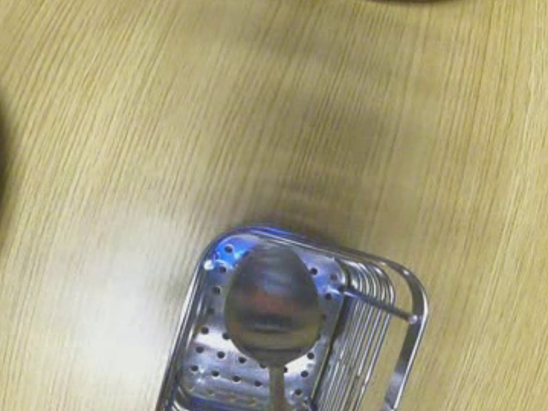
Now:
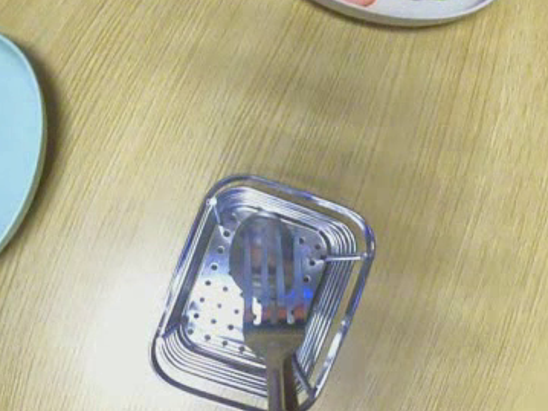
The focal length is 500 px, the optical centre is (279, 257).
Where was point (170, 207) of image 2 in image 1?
[151, 237]
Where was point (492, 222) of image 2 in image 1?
[527, 228]
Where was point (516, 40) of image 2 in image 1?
[541, 13]
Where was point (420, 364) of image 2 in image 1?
[455, 395]
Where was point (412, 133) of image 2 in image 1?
[435, 127]
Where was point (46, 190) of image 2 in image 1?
out of view
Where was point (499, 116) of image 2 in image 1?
[528, 103]
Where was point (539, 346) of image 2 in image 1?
out of view
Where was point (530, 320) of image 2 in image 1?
out of view
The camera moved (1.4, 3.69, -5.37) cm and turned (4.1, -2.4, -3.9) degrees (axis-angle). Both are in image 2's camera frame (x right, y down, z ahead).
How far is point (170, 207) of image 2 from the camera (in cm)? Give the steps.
Same point in image 1: (151, 237)
Lens distortion: too large to triangulate
Estimated depth ≈ 30.4 cm
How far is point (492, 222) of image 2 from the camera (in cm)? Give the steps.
Same point in image 1: (527, 228)
Lens distortion: too large to triangulate
Estimated depth ≈ 31.9 cm
